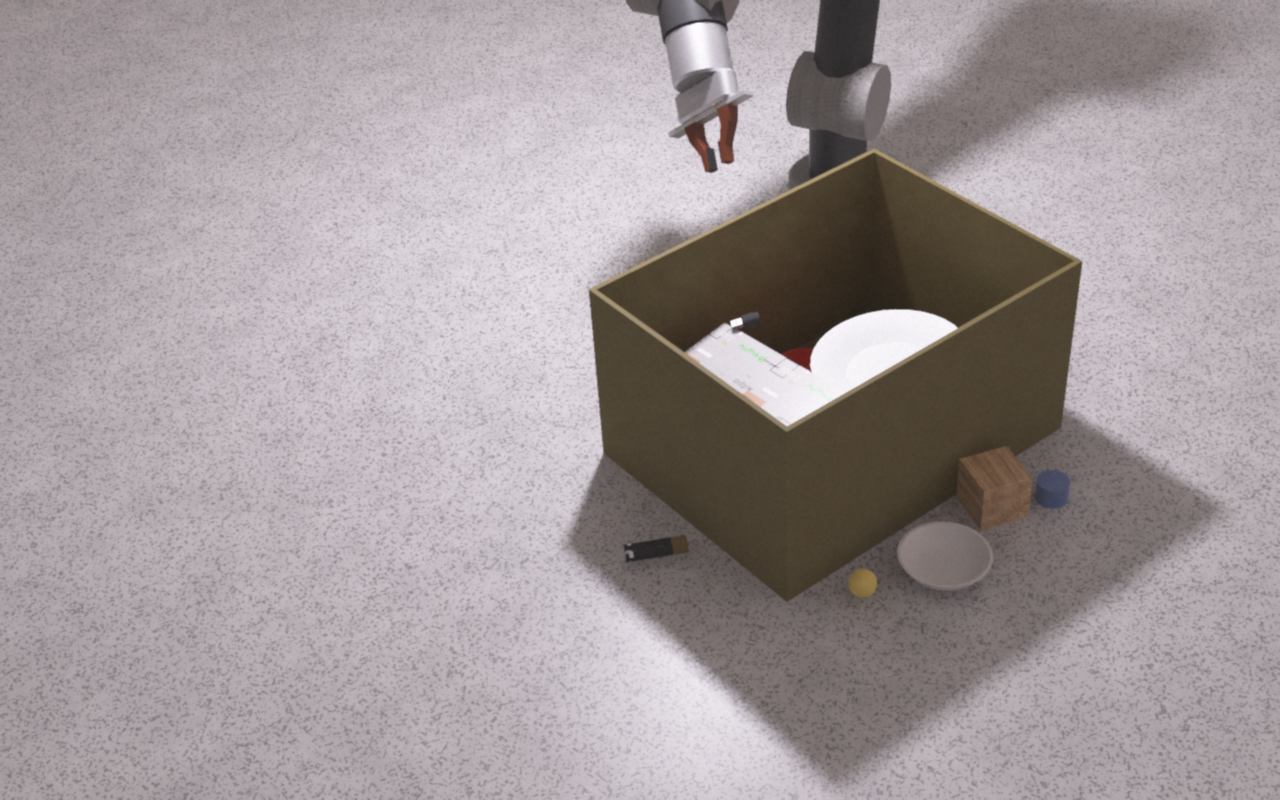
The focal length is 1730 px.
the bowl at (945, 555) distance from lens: 1.74m
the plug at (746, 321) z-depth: 1.83m
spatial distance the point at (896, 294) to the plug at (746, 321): 0.26m
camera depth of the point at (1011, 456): 1.78m
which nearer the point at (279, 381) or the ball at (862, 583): the ball at (862, 583)
